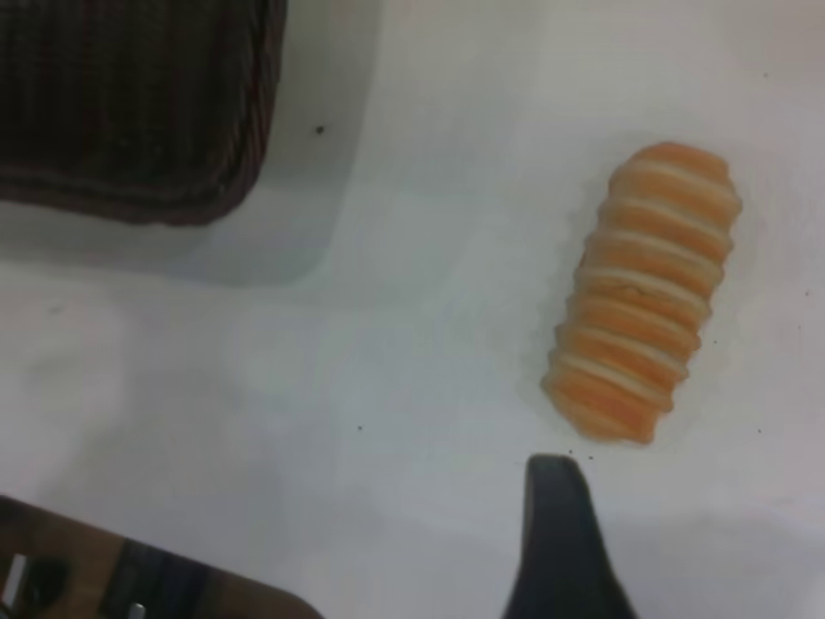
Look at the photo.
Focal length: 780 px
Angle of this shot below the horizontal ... 71 deg
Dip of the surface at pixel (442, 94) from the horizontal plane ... 0 deg
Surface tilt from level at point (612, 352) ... 18 deg
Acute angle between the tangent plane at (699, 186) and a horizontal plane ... 17 deg
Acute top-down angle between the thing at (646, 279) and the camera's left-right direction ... 71 deg
